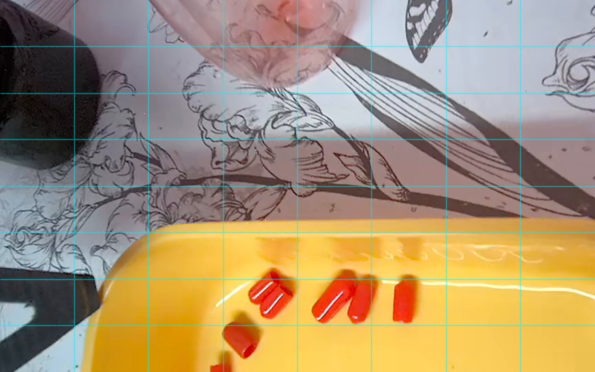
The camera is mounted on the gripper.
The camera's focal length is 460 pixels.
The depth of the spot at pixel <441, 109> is 224 mm.
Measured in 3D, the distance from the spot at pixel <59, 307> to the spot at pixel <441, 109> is 174 mm.
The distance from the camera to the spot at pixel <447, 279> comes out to 201 mm.
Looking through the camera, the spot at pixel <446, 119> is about 222 mm away.
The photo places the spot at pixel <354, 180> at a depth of 241 mm.
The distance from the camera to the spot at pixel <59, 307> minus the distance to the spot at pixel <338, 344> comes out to -54 mm.
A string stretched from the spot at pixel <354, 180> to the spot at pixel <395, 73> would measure 55 mm.
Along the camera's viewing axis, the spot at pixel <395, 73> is 242 mm out.
